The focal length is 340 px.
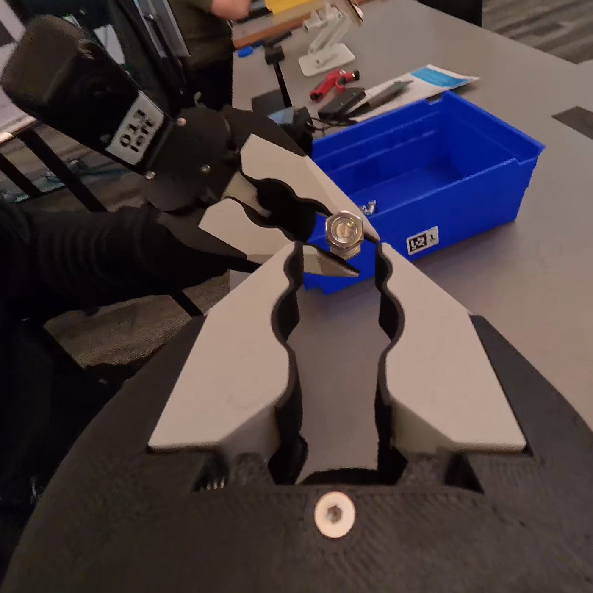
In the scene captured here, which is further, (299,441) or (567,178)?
(567,178)

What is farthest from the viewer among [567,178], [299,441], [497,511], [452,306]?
[567,178]

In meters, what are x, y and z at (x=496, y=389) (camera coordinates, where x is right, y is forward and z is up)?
(0.043, 0.069, -0.020)

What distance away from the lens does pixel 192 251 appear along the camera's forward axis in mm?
351

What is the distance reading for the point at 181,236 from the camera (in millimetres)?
222

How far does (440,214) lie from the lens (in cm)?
36.0

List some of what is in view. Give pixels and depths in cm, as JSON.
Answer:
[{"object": "grey table", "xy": [571, 334], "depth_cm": 29.6}, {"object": "blue bin", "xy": [452, 207], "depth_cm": 35.4}]

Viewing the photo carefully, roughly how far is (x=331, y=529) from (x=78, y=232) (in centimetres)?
42.5

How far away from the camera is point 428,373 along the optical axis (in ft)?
0.244

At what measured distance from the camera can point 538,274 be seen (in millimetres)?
346

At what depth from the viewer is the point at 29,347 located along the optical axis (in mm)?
329

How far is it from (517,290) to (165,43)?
6.072ft

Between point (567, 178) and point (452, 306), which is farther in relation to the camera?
point (567, 178)

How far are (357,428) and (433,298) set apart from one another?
0.257 m

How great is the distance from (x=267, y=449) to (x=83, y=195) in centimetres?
73.6

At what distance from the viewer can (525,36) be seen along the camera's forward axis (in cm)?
222.8

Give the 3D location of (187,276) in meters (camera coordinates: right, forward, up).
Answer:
(-0.112, 0.379, 0.022)

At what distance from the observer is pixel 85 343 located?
1.695 meters
